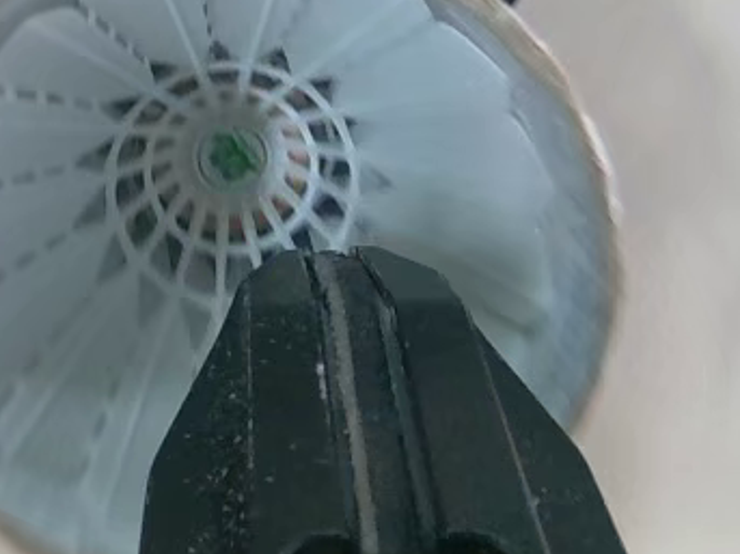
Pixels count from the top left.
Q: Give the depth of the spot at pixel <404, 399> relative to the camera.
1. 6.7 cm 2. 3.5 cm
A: 1. 6.7 cm
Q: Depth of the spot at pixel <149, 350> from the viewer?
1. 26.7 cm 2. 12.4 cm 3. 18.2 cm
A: 2. 12.4 cm
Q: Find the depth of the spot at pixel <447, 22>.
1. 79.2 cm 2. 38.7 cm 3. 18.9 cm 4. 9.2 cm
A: 4. 9.2 cm
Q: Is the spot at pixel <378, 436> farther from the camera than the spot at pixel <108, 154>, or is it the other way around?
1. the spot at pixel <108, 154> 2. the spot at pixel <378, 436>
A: 1. the spot at pixel <108, 154>
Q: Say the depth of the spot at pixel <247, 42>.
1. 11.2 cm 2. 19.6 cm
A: 1. 11.2 cm
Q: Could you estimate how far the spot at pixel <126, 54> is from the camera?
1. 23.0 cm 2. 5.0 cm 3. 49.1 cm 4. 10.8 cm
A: 4. 10.8 cm
